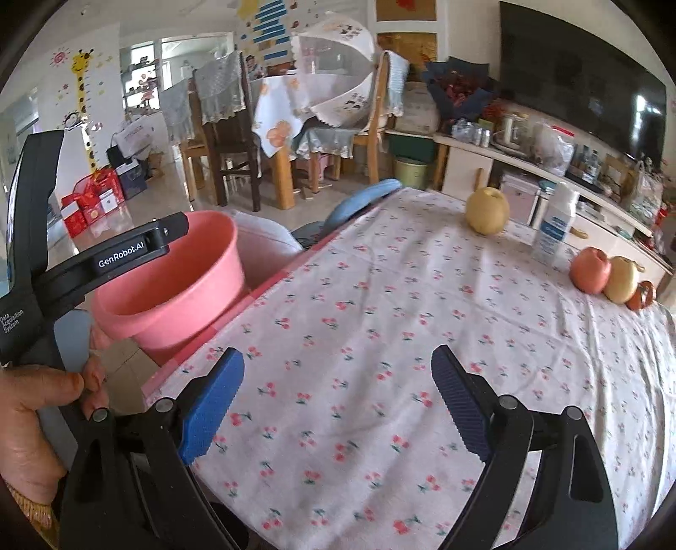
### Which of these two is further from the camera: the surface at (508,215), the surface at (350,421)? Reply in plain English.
Comparing how far the surface at (508,215) and the surface at (350,421) are from the camera, the farther is the surface at (508,215).

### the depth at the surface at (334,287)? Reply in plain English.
From the lens, the surface at (334,287) is about 0.297m away.

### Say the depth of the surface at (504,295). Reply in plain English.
The surface at (504,295) sits 0.281m from the camera.

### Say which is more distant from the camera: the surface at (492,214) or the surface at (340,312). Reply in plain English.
When the surface at (492,214) and the surface at (340,312) are compared by camera distance, the farther is the surface at (492,214).

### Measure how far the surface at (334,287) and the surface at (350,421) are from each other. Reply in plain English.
The vector from the surface at (334,287) to the surface at (350,421) has a length of 0.155m.

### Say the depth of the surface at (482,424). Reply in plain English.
The distance between the lens and the surface at (482,424) is 0.061m.

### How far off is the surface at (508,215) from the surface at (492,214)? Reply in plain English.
The segment joining the surface at (492,214) and the surface at (508,215) has a length of 0.035m.

